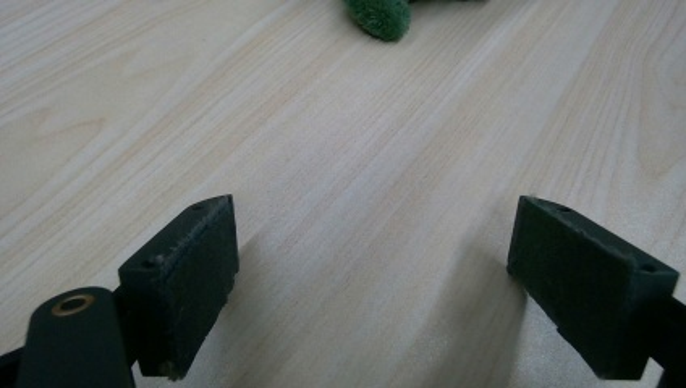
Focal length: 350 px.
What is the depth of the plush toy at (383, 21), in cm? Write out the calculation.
Actual size ≈ 2.3 cm
Opposite edges: (355, 21), (410, 21)
Apparent size = 410 - 355 = 55 px
Depth = focal length · actual size / apparent size = 350 · 2.3 / 55 = 14.6 cm
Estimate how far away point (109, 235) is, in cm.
10.9
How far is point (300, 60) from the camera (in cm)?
14.4
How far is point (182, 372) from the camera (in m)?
0.063
